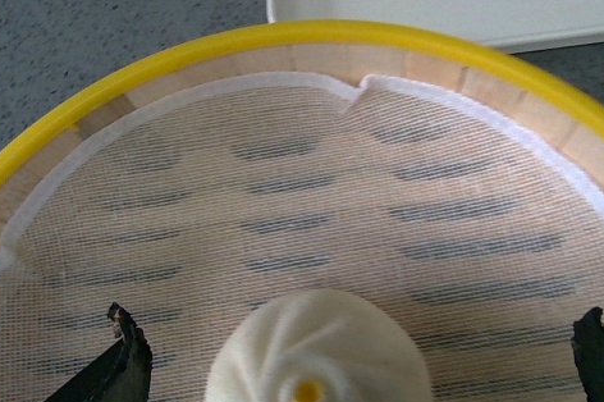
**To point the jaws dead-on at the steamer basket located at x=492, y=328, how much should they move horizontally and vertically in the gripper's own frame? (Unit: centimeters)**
Right: 4.4 centimeters, then down: 2.8 centimeters

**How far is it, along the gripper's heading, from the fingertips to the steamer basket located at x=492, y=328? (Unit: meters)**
0.036 meters

